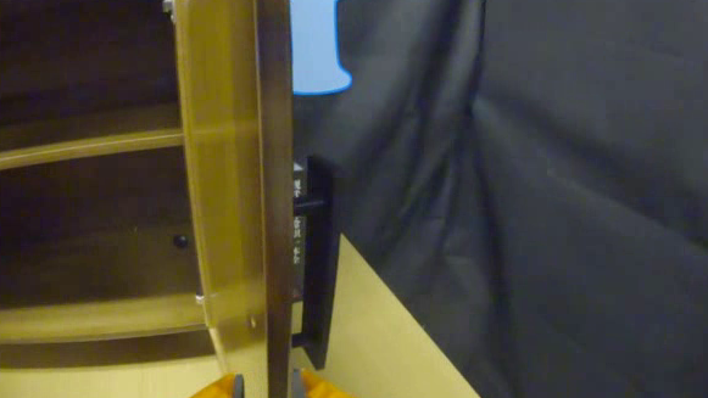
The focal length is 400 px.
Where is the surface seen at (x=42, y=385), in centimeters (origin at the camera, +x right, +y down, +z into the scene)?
(-43.0, 31.1, 36.3)

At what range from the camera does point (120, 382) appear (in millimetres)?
417

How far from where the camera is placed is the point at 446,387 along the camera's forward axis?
19.54 inches

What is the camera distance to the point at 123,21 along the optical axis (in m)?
0.475

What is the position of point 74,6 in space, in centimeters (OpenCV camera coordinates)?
(-40.4, -35.7, 42.0)

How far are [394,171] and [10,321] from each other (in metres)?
0.870

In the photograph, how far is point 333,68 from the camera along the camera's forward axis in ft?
2.599

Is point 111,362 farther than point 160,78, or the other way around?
point 160,78

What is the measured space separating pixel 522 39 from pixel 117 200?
966 mm

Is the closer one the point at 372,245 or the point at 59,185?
the point at 59,185

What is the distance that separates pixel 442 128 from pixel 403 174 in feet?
0.563

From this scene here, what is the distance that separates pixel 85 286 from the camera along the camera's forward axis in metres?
0.468

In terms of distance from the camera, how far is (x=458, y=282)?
1.115 metres

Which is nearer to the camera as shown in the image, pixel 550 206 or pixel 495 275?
pixel 550 206

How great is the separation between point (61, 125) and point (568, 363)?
3.641ft

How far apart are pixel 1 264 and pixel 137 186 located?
31.2 cm

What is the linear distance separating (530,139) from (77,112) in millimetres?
913

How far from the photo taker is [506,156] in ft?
2.987

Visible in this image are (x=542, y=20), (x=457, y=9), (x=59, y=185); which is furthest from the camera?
(x=457, y=9)

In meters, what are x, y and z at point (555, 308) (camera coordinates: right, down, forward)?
(0.487, 0.272, 0.796)

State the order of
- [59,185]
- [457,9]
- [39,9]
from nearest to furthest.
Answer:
[39,9]
[59,185]
[457,9]

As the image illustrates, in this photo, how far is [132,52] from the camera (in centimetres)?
50.4

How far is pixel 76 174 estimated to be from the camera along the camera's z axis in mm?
560
